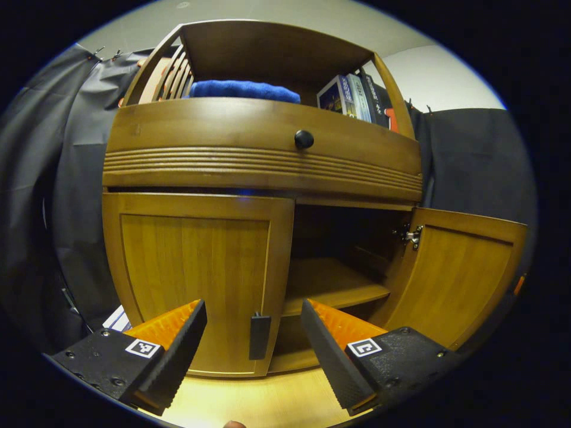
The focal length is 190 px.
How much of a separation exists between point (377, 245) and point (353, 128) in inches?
11.92

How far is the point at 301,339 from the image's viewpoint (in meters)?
0.474

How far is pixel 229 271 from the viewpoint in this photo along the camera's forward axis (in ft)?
0.761

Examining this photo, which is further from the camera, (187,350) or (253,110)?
(253,110)

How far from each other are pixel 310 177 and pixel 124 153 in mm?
250

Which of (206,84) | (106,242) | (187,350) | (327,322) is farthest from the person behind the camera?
(206,84)

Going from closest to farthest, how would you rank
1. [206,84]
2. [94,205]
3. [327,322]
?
[327,322] < [206,84] < [94,205]

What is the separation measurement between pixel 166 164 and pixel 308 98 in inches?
25.38

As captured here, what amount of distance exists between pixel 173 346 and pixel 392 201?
1.126 ft

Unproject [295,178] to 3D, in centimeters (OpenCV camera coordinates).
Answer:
(1.4, -4.9, 23.2)

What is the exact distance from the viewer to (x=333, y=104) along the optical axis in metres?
0.440

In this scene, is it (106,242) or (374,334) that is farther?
(106,242)

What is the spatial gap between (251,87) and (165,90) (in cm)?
30.3

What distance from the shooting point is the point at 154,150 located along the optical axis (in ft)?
0.601

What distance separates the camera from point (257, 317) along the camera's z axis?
0.758 feet

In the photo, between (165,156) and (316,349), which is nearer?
(316,349)

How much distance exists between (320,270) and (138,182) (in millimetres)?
447

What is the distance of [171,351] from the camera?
0.058 m

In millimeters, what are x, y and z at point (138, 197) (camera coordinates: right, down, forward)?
(-176, -25, 180)

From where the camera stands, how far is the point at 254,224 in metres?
0.229

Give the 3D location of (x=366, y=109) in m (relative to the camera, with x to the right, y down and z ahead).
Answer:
(0.219, -0.296, 0.383)

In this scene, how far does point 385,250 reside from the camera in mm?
385

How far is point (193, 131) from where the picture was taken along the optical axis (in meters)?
0.195
